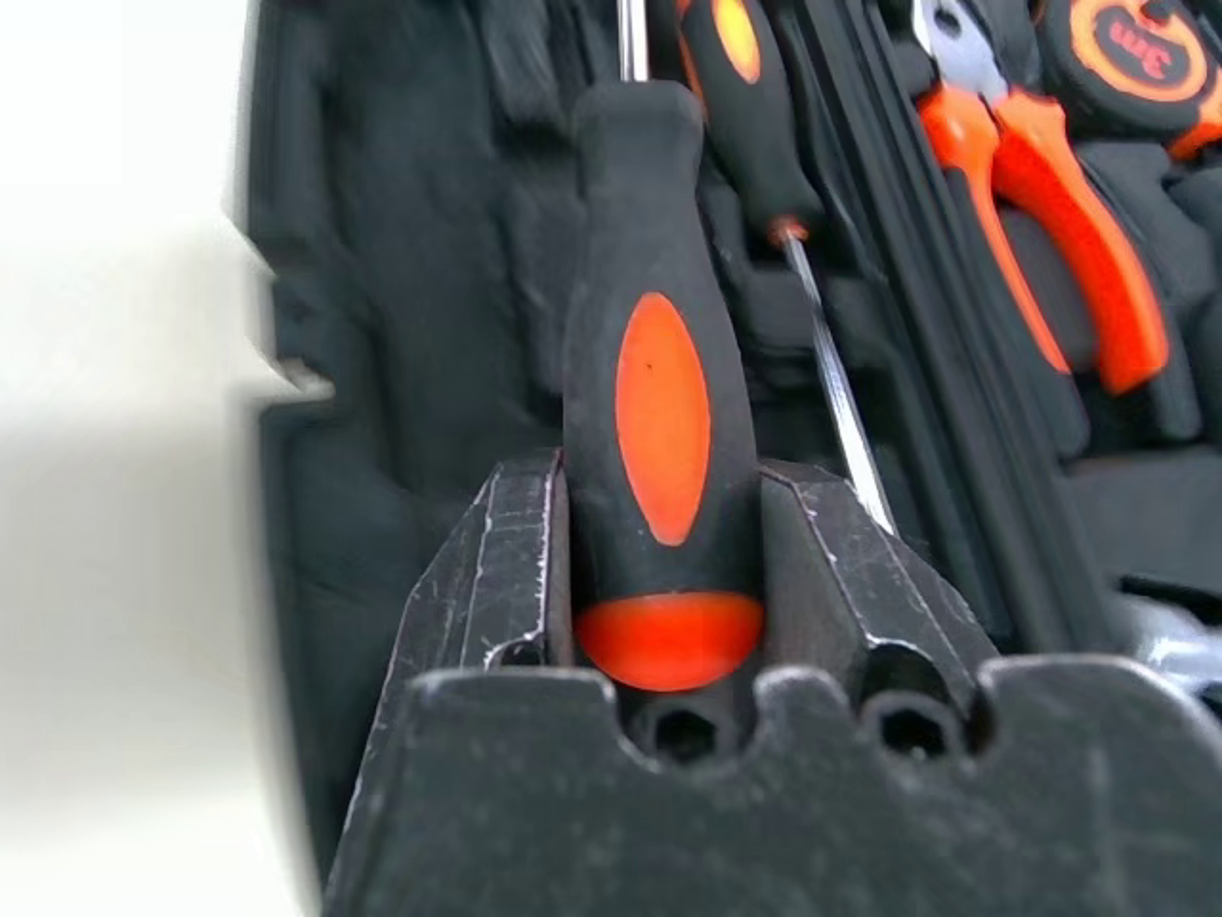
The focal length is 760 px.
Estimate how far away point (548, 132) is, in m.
0.178
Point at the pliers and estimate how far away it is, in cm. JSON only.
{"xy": [999, 142], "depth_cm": 19.1}
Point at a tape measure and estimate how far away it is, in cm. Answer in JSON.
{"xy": [1131, 67], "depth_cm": 20.7}
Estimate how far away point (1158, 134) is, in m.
0.205
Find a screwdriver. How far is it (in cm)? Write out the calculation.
Location: (659, 434)
Opposite edges: (566, 350), (734, 340)
Span in pixels = √((734 - 566)² + (350 - 340)²) = 168 px
Physical span ≈ 2.2 cm
Distance from the camera = focal length · physical span / span in pixels = 760 · 2.2 / 168 = 10.0 cm
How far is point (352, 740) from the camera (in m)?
0.117
